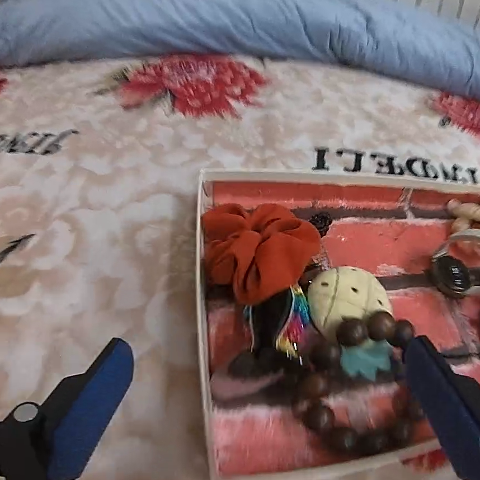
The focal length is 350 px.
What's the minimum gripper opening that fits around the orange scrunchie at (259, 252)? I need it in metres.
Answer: 0.074 metres
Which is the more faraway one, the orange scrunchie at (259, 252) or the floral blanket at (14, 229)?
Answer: the floral blanket
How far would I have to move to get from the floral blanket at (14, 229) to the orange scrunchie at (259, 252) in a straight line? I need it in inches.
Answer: 9.7 inches
